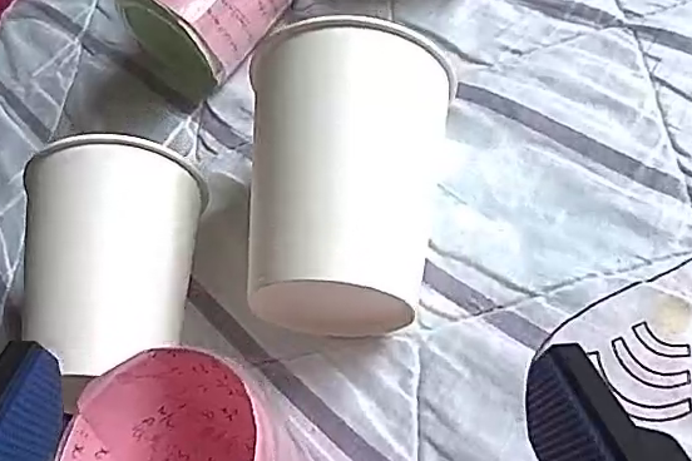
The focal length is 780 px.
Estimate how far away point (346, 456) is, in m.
0.225
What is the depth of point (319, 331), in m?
0.249
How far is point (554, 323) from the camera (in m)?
0.220
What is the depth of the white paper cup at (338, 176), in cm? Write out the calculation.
Actual span ≈ 5.7 cm
Endpoints: (253, 175), (437, 178)
Apparent span = √((437 − 253)² + (178 − 175)²) = 184 px
Distance from the camera = focal length × actual span ÷ apparent span = 780 × 5.7 ÷ 184 = 24.2 cm
